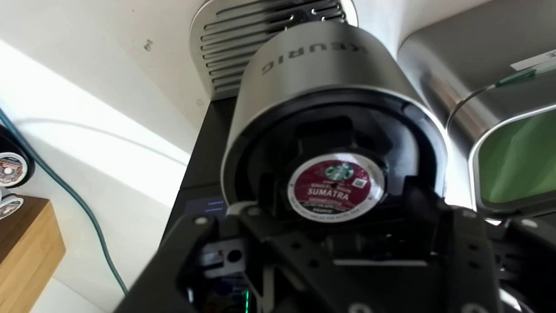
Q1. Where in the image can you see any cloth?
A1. Not in this picture.

Q2. dist the coffee pod at (332, 195) to the surface at (268, 161)? No need to be exact.
A2. 40 mm.

Q3. How much further from the lens than the surface at (266, 147) is the surface at (136, 22)? No need to be exact.
A3. 237 mm.

